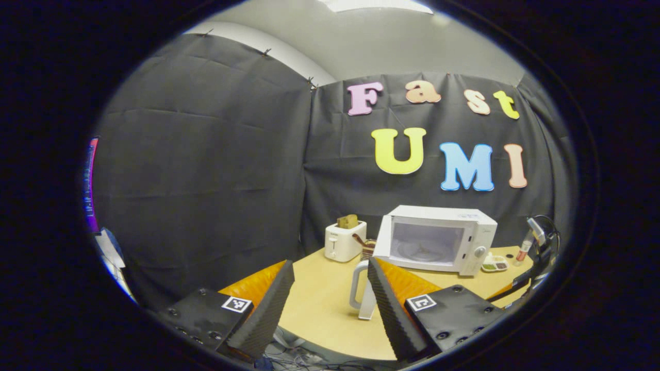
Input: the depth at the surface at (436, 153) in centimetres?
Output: Around 81.6 cm.
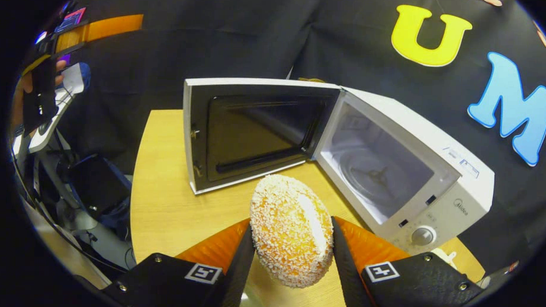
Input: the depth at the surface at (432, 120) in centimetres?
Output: Around 47.0 cm.
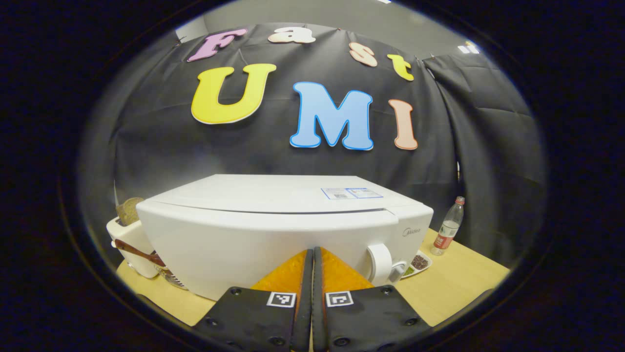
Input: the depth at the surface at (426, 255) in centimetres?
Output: Around 35.0 cm.
